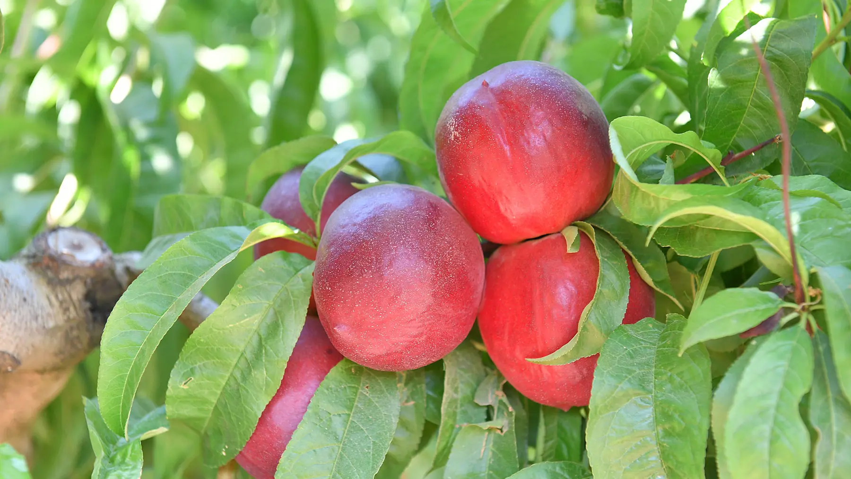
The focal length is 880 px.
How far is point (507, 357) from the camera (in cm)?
37.2
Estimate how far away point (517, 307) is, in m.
0.37
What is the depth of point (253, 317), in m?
0.38
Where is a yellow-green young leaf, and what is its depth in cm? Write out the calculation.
Position in the image: (241, 355)
Endpoints: (205, 462), (293, 253)
Apparent size = √((293 - 205)² + (462 - 253)²) = 227 px
Physical size ≈ 9.7 cm
Depth = focal length · physical size / apparent size = 880 · 9.7 / 227 = 37.6 cm
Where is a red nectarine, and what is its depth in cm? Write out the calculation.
Position in the image: (396, 278)
Endpoints: (395, 370), (400, 185)
Apparent size = √((400 - 395)² + (370 - 185)²) = 185 px
Physical size ≈ 7.6 cm
Depth = focal length · physical size / apparent size = 880 · 7.6 / 185 = 36.2 cm
